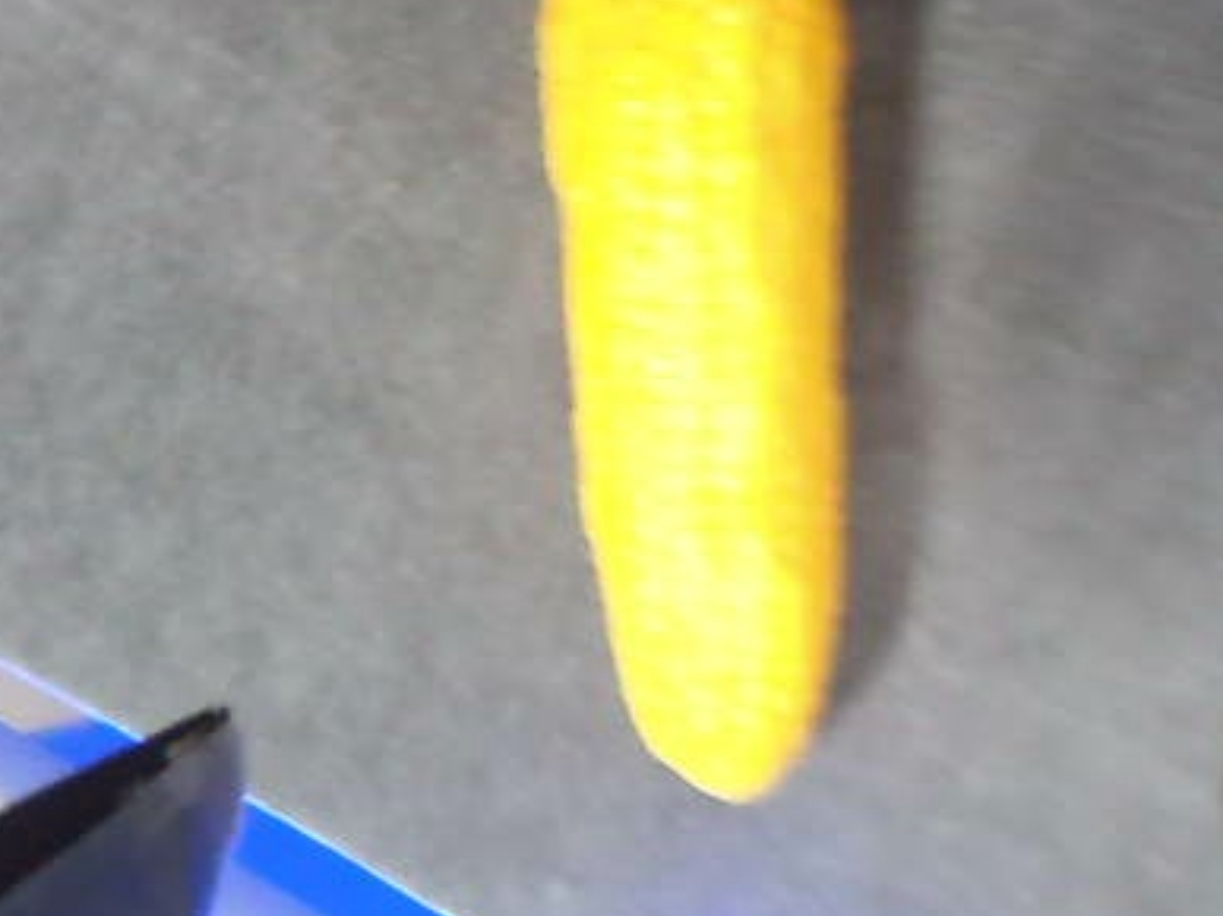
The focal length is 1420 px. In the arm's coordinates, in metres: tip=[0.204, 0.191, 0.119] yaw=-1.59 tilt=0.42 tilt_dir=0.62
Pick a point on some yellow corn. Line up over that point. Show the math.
Yellow corn: pixel (690, 14)
Going straight down, the gripper lands at: (941, 634)
Error right in the picture: about -0.031 m
Error up in the picture: about 0.089 m
Picture right, in the arm's axes = (cos(yaw), sin(yaw)) = (cos(-1.59), sin(-1.59)) = (-0.019, -1.000)
Picture up, in the arm's axes = (-sin(yaw), cos(yaw)) = (1.000, -0.019)
Move = error right * picture right + error up * picture up = -0.031 * (-0.019, -1.000) + 0.089 * (1.000, -0.019) = (0.090, 0.029) m
Target = tip + move = (0.204, 0.191) + (0.090, 0.029) = (0.294, 0.220) m
Distance to move = sqrt(0.090^2 + 0.029^2) = 0.095 m
Lined up before the move (within 0.02 m)? 0.095 >= 0.02, so no
